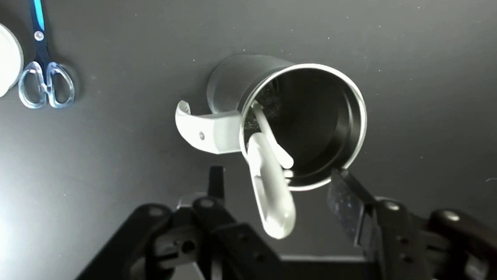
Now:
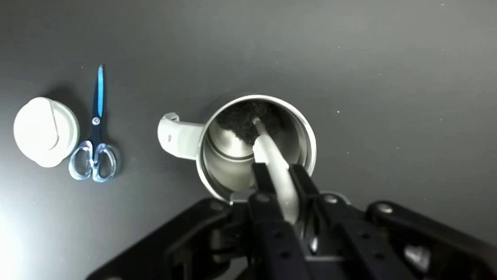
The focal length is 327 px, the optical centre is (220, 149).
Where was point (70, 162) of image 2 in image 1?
[19, 89]
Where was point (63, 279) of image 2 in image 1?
[41, 222]
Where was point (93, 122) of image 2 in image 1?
[36, 37]
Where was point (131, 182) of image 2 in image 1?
[95, 104]
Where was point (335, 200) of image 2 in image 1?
on the gripper
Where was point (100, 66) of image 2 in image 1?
out of view
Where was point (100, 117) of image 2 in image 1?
[42, 31]
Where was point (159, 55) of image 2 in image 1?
out of view
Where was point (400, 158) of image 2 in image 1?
[382, 38]
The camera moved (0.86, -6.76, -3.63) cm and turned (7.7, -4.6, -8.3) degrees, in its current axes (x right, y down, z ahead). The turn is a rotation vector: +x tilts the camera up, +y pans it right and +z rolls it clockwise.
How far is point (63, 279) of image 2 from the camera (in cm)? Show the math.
In image 1: (41, 222)
Lens distortion: small
Without the rotation = (41, 222) rotated by (-7.7, 4.6, 8.3) degrees = (57, 241)
Shift in y = 241 − 279 = -38 px
Pixels from centre = 241 − 149 = 92 px
Depth = (focal length × move down − pixels from centre × move ahead) / shift = (327 × (-6.76) − 92 × (-3.63)) / (-38) = (-2210.52 − (-333.96)) / (-38) = -1876.56 / (-38) = 49.4 cm
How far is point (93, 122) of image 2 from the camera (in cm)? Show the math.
In image 1: (36, 37)
Lens distortion: small
Without the rotation = (36, 37) rotated by (-7.7, 4.6, 8.3) degrees = (89, 66)
Shift in y = 66 − 122 = -56 px
Pixels from centre = 66 − 149 = -83 px
Depth = (focal length × move down − pixels from centre × move ahead) / shift = (327 × (-6.76) − (-83) × (-3.63)) / (-56) = (-2210.52 − 301.29) / (-56) = -2511.81 / (-56) = 44.9 cm
